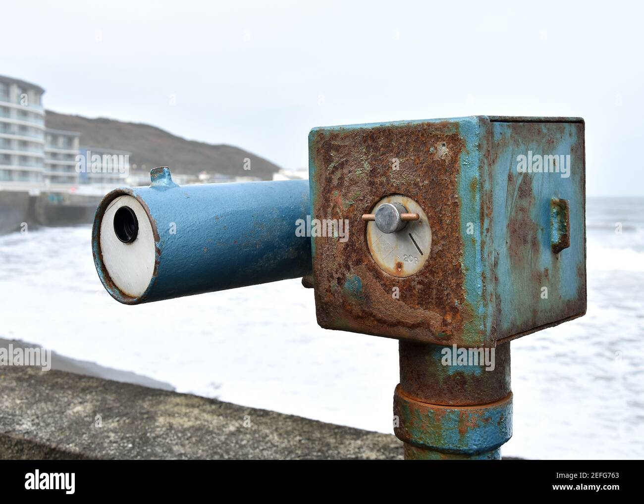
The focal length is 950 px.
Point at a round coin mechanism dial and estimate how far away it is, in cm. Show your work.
Position in the image: (399, 235)
Opposite edges: (391, 195), (406, 276)
Span in the image = √((406 - 391)² + (276 - 195)²) = 82 px
Physical span ≈ 7.8 cm
Depth = focal length · physical span / span in the image = 950 · 7.8 / 82 = 90.4 cm
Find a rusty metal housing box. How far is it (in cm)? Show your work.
Position in the image: (469, 220)
Opposite edges: (312, 235), (583, 222)
Span in the image = √((583 - 312)² + (235 - 222)²) = 271 px
Physical span ≈ 26.3 cm
Depth = focal length · physical span / span in the image = 950 · 26.3 / 271 = 92.2 cm
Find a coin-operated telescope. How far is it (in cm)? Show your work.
Position in the image: (390, 255)
Opposite edges: (96, 224), (583, 270)
Span in the image = √((583 - 96)² + (270 - 224)²) = 489 px
Physical span ≈ 48.2 cm
Depth = focal length · physical span / span in the image = 950 · 48.2 / 489 = 93.6 cm
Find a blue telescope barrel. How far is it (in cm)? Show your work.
Position in the image: (198, 237)
Opposite edges: (92, 248), (304, 219)
Span in the image = √((304 - 92)² + (248 - 219)²) = 214 px
Physical span ≈ 21.2 cm
Depth = focal length · physical span / span in the image = 950 · 21.2 / 214 = 94.1 cm
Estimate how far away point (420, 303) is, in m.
0.905
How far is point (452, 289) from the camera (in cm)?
88.4
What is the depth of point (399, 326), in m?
0.925
